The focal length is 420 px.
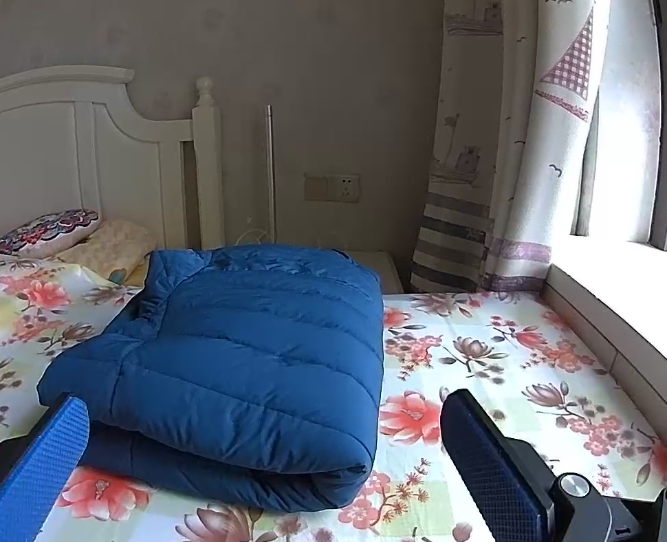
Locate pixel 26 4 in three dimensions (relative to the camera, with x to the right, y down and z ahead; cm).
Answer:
(-109.3, -102.8, 103.2)

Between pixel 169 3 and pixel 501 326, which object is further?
pixel 169 3

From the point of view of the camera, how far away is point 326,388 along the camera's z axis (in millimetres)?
269

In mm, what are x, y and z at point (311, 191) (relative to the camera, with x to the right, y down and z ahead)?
(-66, -244, 1285)

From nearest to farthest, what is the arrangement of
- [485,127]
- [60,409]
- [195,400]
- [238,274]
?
[60,409], [195,400], [238,274], [485,127]

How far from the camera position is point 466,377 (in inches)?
17.38

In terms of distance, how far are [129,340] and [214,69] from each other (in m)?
1.122

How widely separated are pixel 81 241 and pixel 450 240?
1013 mm

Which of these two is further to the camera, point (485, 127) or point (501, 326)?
point (485, 127)

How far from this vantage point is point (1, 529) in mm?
50

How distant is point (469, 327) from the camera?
55.7 centimetres

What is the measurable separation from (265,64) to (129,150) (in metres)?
0.511

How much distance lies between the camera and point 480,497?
88 mm

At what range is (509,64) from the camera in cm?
67.7

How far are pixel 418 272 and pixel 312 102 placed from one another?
0.589 meters

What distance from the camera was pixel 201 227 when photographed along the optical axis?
127.6 centimetres

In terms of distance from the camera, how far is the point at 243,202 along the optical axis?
4.236ft

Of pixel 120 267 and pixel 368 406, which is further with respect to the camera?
pixel 120 267

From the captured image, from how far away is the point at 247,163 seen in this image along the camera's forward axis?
4.114 feet

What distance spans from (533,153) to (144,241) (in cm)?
110.2

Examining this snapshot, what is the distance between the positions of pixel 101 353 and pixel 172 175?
1.088 meters

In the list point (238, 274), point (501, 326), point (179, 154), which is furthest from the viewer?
point (179, 154)

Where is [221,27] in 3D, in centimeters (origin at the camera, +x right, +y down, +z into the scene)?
(-31.6, -75.4, 111.3)
